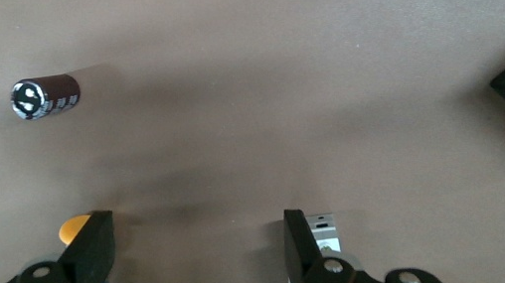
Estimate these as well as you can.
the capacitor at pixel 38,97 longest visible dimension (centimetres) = 5.0
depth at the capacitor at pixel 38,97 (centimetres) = 27.3
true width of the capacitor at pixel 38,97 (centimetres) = 2.8
